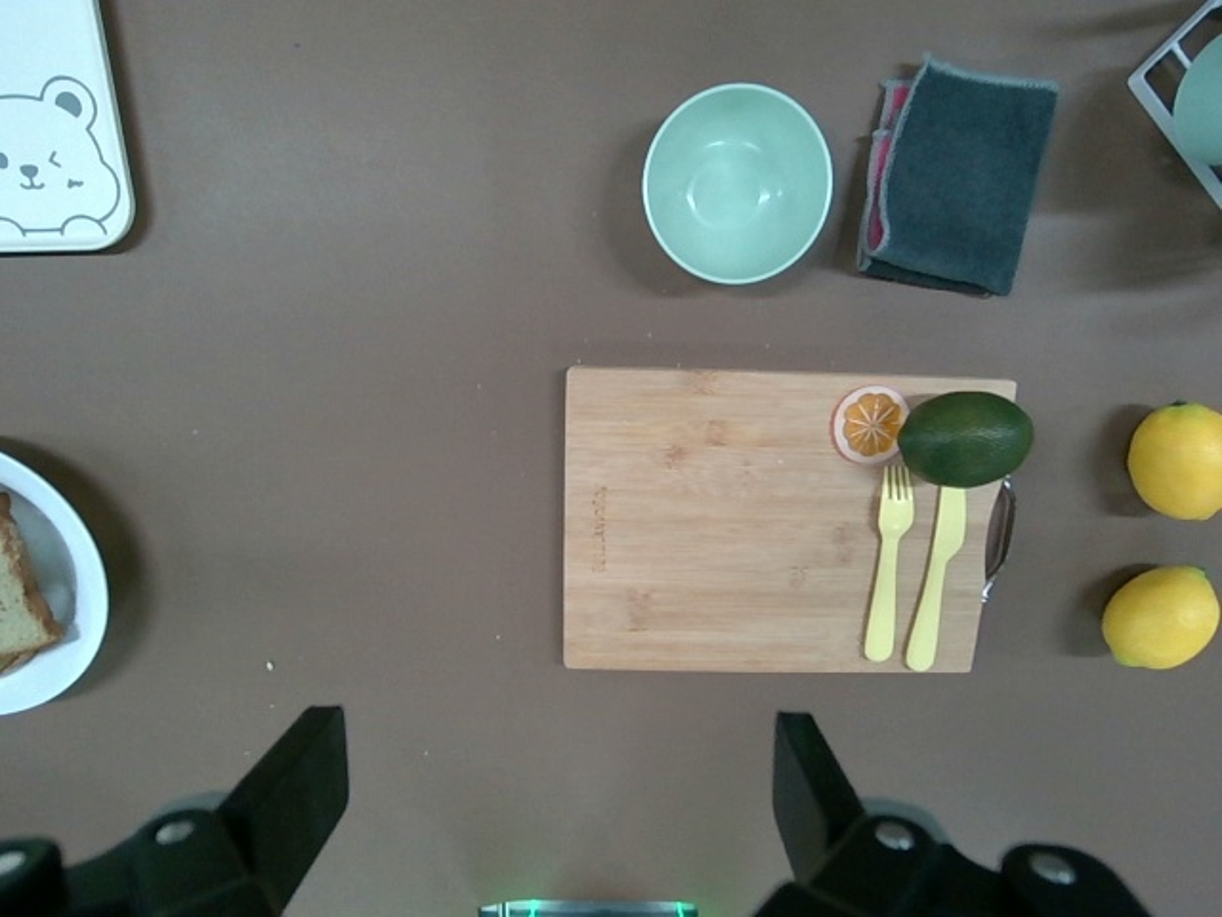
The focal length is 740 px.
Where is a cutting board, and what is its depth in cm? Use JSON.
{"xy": [722, 535], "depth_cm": 56.0}
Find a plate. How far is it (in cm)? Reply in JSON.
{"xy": [65, 558], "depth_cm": 56.2}
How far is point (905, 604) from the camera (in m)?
0.57
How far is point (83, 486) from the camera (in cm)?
56.1
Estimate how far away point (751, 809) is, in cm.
63.4
